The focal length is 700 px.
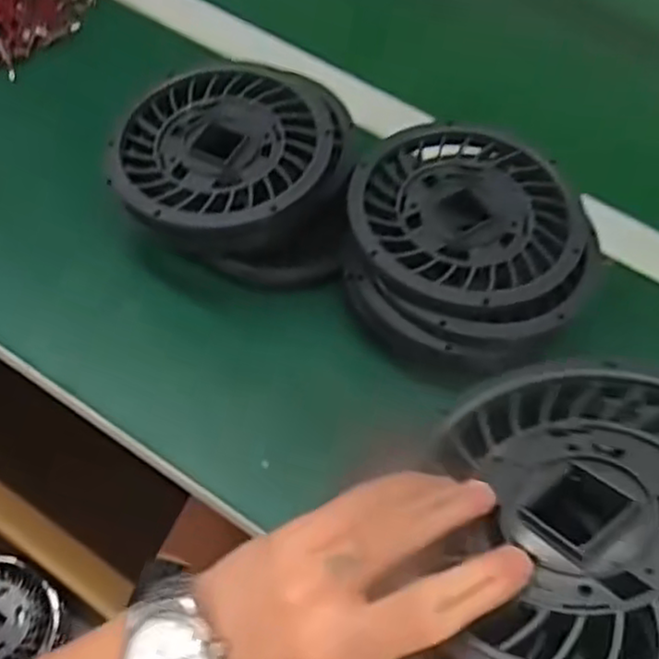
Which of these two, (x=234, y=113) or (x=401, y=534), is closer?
(x=401, y=534)

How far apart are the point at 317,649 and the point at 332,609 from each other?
0.014 m

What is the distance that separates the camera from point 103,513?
3.291ft

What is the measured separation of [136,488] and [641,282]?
29.85 inches

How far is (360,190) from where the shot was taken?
42.6 centimetres

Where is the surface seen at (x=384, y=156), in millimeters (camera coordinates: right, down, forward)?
(33, -106, 446)

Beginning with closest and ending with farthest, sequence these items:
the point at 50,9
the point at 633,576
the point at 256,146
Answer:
the point at 633,576, the point at 256,146, the point at 50,9

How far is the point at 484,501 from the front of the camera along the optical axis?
0.254 m

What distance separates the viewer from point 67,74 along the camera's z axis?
555 mm

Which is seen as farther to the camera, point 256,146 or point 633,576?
point 256,146

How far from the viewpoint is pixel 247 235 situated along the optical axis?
1.524 feet

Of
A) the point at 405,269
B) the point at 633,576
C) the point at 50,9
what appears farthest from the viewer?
the point at 50,9

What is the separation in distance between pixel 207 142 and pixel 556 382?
265 mm

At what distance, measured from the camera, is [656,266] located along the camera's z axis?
0.504m

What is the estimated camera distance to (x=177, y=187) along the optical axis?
421 millimetres

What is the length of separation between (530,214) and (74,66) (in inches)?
14.67

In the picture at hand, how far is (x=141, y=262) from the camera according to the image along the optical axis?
47.2 cm

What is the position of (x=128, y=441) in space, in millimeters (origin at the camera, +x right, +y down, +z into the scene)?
(-120, 67, 411)

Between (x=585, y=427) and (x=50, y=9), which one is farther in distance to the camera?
(x=50, y=9)

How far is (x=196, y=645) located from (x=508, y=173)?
33.1cm

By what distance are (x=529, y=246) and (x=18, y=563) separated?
0.629 meters

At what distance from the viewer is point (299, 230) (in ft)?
1.518

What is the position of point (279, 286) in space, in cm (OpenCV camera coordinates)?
(-3.4, -2.8, 47.4)
